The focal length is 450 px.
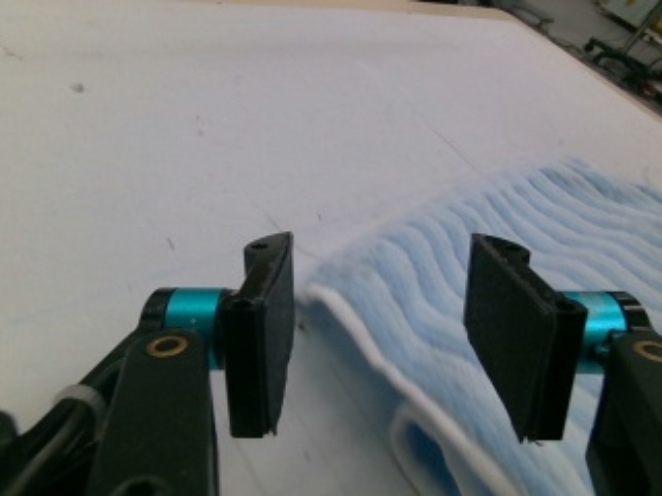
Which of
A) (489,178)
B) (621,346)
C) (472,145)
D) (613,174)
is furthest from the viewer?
(613,174)

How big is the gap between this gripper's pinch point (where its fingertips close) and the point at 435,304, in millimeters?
73

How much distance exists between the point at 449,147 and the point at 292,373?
0.626 ft

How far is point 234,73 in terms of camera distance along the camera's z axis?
0.261m

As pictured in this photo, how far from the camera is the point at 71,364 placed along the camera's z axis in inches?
5.09

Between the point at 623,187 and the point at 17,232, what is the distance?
1.126 feet

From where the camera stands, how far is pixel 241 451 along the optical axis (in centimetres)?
12.8

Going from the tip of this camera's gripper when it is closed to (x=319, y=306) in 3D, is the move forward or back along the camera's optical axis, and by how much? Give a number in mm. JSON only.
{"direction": "forward", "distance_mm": 56}

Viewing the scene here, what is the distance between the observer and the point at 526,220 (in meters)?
0.249

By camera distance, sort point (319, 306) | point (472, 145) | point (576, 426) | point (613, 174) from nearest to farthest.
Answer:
point (576, 426) < point (319, 306) < point (472, 145) < point (613, 174)

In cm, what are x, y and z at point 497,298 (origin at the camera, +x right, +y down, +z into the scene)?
(3.3, 1.0, 8.9)

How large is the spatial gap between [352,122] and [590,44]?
3503mm

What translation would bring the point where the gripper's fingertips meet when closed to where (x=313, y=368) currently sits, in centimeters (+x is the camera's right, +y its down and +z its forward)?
(-1.7, 3.3, 3.8)

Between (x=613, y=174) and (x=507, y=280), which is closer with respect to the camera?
(x=507, y=280)

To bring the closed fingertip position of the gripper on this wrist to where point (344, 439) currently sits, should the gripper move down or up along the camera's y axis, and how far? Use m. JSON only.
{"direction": "down", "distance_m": 0.052}

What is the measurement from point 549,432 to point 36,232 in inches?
6.41

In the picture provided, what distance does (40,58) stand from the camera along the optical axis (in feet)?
0.708

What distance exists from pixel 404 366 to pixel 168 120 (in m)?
0.158

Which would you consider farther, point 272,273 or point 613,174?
point 613,174

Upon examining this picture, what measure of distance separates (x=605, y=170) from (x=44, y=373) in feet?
1.200

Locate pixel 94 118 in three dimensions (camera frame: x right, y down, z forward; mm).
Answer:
(-105, -57, 200)

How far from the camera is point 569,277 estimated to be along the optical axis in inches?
8.73

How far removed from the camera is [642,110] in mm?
474

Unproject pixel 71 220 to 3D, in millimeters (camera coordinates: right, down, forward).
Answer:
(-93, -10, 161)

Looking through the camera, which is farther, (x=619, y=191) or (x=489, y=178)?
(x=619, y=191)

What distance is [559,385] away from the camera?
0.072 m

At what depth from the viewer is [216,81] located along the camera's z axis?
250 mm
